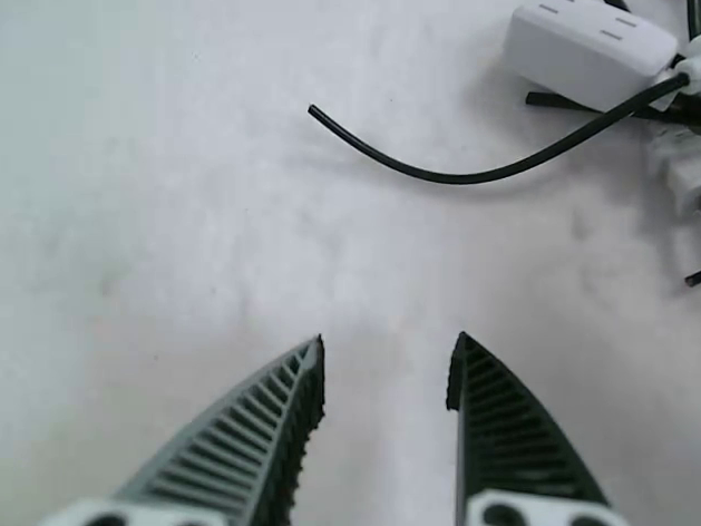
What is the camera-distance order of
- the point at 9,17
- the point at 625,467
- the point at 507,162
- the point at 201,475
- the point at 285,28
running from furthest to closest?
the point at 9,17
the point at 285,28
the point at 507,162
the point at 625,467
the point at 201,475

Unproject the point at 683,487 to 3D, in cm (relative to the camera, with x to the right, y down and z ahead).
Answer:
(9.1, 6.1, 13.6)

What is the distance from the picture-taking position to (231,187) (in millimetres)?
193

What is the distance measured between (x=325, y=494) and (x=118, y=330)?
92 millimetres

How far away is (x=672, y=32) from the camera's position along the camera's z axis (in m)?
0.18

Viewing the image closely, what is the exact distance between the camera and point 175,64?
0.22 m

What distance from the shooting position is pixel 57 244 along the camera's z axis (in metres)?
0.20

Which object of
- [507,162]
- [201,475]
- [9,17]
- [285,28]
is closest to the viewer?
[201,475]

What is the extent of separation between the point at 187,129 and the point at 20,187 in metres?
0.07

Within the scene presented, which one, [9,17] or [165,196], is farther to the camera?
[9,17]

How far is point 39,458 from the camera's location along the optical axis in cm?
16.9

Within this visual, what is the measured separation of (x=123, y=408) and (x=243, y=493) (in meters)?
0.11

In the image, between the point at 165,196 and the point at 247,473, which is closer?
the point at 247,473

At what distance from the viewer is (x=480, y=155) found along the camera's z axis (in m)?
0.18

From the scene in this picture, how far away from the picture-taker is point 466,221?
6.80 inches

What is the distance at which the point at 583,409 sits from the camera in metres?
0.15

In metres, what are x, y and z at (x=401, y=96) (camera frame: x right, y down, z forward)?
(0.020, -0.064, 0.194)

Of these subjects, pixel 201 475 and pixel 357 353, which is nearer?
pixel 201 475

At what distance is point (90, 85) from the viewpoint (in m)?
0.22

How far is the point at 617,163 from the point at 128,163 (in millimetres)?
183

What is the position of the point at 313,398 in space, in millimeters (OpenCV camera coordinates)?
(-8, 31, 114)

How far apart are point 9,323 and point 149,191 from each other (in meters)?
0.07
